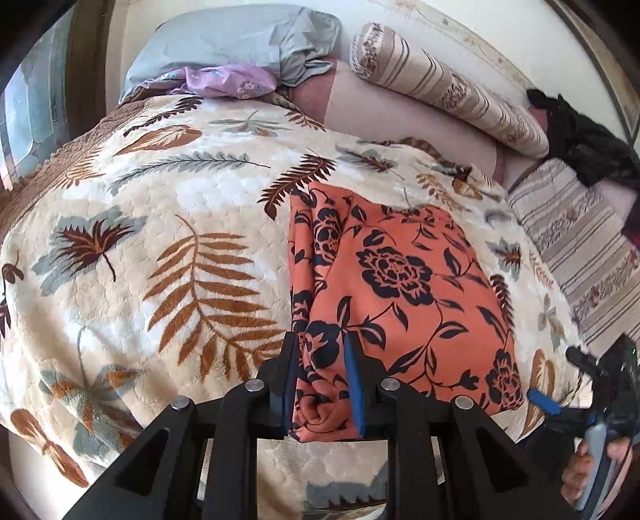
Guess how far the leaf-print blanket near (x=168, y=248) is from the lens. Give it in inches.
8.0 inches
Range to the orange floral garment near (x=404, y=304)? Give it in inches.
7.3 inches
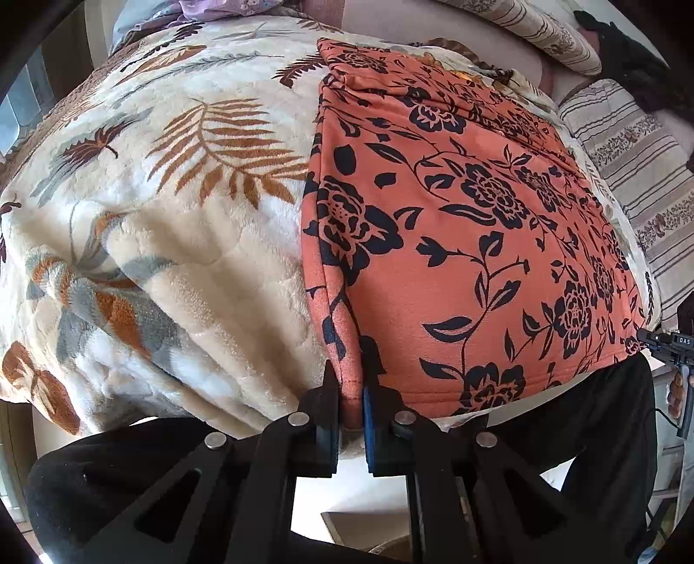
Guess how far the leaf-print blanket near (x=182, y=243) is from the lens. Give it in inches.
4.6 inches
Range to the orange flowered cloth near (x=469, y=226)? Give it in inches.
6.4 inches
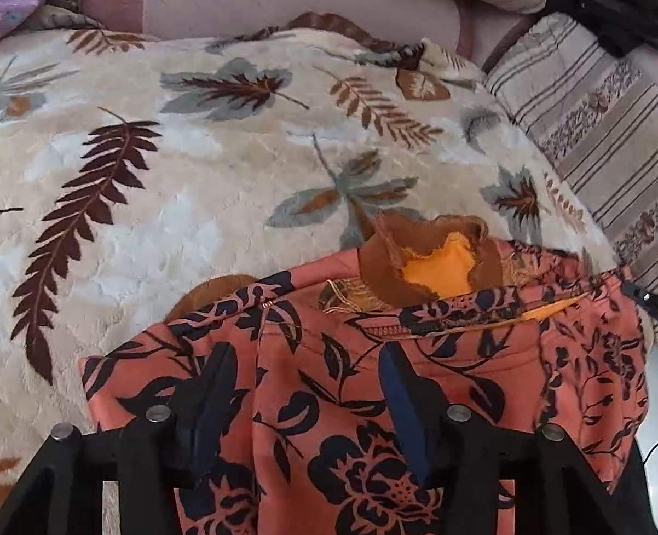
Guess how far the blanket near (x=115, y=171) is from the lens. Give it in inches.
7.8 inches
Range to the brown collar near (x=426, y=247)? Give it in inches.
10.0 inches
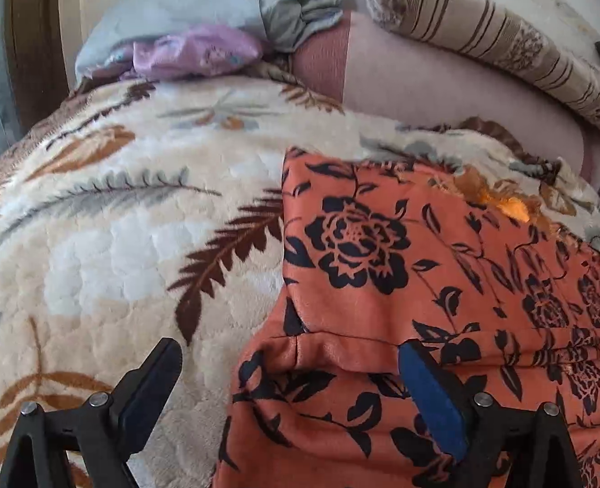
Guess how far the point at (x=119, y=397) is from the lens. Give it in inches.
2.5 inches
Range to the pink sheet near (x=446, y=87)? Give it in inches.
15.4 inches
